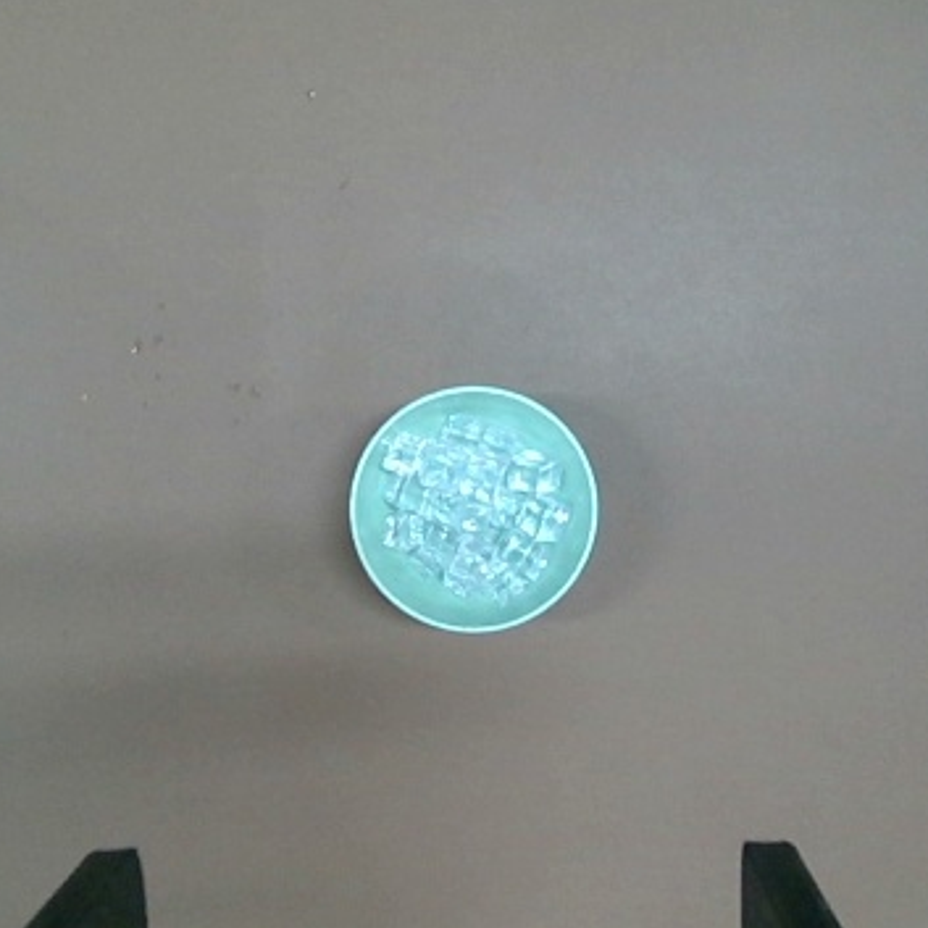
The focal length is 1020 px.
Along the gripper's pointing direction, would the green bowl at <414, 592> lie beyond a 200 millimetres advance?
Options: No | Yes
Yes
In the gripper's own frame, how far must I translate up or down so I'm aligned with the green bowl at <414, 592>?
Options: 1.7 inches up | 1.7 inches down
1.7 inches down
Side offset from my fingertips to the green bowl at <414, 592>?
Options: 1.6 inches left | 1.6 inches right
1.6 inches left
